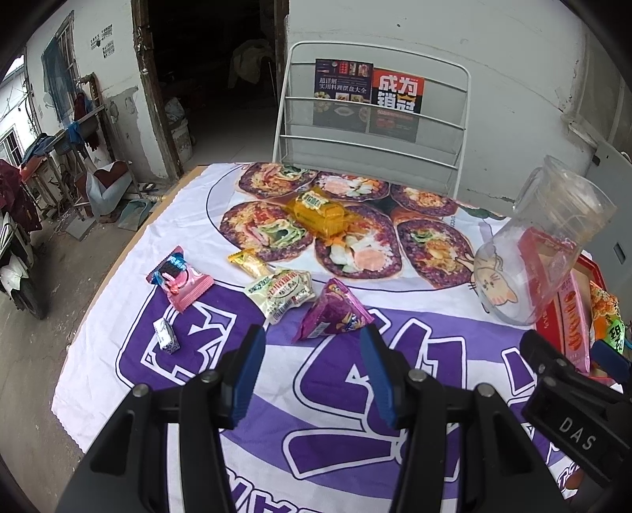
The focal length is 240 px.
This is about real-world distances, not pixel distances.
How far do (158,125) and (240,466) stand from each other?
5.501 ft

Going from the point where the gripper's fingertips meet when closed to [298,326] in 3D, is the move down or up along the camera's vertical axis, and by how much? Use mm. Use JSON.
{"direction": "down", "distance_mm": 27}

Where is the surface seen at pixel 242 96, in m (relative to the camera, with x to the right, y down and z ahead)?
(-0.898, -2.160, 2.442)

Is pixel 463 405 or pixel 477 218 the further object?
pixel 477 218

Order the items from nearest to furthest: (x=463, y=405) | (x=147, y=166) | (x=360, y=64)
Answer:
1. (x=463, y=405)
2. (x=360, y=64)
3. (x=147, y=166)

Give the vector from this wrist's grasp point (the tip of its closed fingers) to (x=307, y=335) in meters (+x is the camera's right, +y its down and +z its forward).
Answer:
(-0.007, 0.031, 0.099)

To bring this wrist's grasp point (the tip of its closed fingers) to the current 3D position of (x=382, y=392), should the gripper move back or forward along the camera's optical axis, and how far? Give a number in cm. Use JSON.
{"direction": "back", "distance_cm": 5.1}

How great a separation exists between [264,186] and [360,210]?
0.174 m

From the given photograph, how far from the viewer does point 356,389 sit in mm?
208

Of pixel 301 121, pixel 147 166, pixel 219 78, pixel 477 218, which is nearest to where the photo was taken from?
pixel 477 218

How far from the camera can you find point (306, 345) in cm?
23.6

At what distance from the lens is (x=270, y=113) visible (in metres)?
2.185

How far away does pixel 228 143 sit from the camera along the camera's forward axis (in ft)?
5.690

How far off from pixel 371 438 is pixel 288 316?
0.504 feet

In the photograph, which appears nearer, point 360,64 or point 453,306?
point 453,306

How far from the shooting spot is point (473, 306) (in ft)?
0.852

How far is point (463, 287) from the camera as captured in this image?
10.96 inches

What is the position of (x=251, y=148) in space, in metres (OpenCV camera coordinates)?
(-0.467, -0.893, 1.649)

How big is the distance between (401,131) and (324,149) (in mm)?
244

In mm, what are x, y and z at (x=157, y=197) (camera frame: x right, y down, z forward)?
(-1055, -467, 1349)

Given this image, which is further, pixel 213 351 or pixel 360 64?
pixel 360 64

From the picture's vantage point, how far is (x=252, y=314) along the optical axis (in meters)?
0.258

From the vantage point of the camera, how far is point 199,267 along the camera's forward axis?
297 millimetres

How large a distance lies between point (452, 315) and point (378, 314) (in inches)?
3.80

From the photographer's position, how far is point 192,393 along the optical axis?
0.065m

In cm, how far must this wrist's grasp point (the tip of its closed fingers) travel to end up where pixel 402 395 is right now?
6.7

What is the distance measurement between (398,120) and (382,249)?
51.4 centimetres
